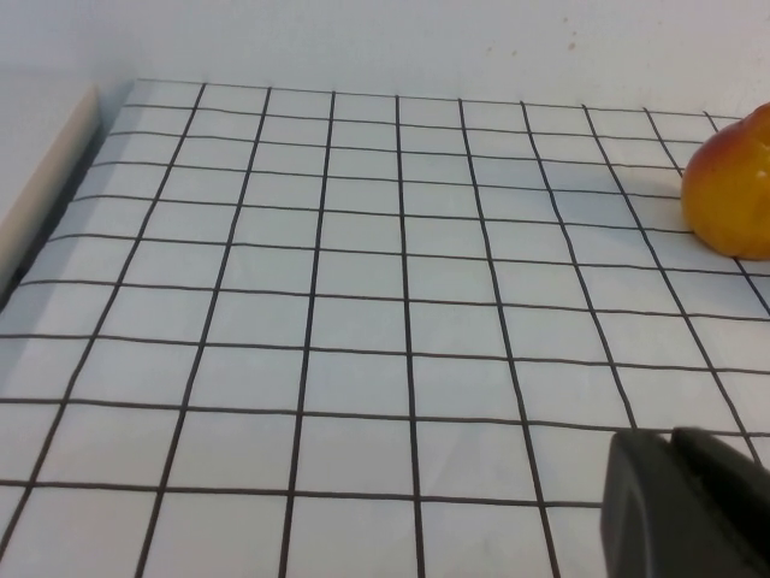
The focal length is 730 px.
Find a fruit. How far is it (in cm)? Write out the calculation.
Location: (726, 181)
Opposite edges: (726, 128), (726, 254)
Apparent size = 254 - 128 = 126 px
Physical size ≈ 7.0 cm
Distance from the camera = focal length * physical size / apparent size = 730 * 7.0 / 126 = 40.6 cm
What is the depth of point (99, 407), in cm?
30.3
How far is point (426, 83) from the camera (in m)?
0.551
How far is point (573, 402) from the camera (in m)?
0.327
